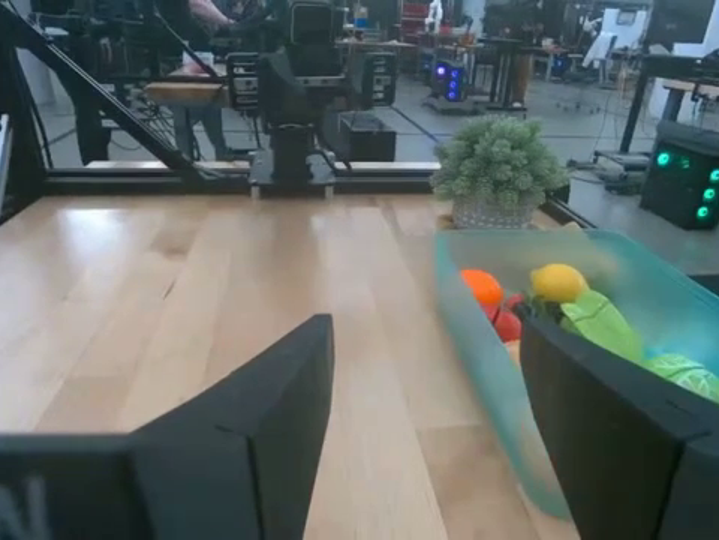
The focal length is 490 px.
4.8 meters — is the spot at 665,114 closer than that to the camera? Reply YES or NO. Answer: YES
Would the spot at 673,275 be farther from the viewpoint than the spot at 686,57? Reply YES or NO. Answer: NO
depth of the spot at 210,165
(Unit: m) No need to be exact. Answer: Maybe 0.80 meters.
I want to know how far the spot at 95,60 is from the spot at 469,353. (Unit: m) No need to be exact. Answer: 2.10 meters or so.
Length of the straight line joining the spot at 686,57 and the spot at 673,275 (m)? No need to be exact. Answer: The distance is about 4.26 meters.
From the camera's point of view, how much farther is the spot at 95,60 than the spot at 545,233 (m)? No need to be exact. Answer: The spot at 95,60 is 1.45 meters farther back.
